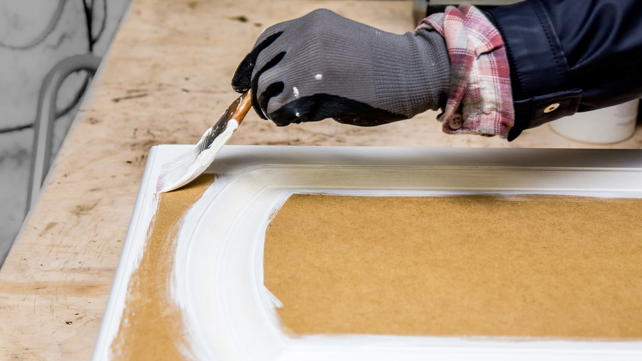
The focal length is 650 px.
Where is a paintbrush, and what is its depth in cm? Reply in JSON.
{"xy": [203, 148], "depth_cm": 56.0}
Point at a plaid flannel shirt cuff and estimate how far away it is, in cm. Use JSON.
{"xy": [474, 74], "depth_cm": 50.6}
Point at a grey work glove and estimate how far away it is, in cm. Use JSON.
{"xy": [343, 72], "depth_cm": 50.1}
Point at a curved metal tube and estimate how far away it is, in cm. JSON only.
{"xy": [50, 116], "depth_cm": 74.5}
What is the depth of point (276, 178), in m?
0.580
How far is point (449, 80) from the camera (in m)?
0.512
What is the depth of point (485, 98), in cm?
50.6
